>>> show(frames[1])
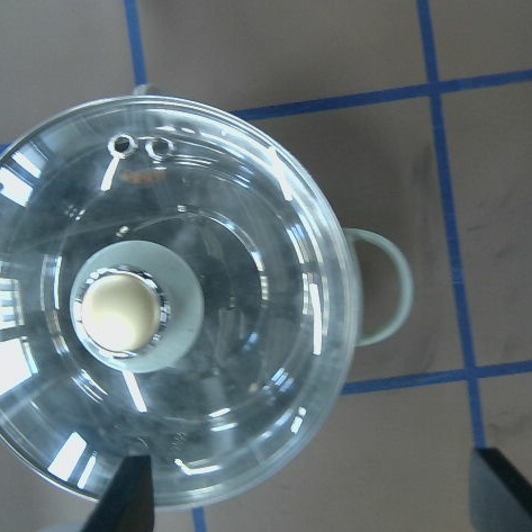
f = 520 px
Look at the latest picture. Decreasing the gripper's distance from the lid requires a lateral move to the left.
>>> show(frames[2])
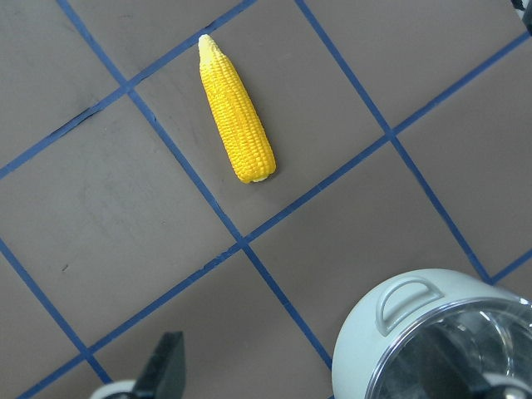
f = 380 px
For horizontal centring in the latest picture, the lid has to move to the left.
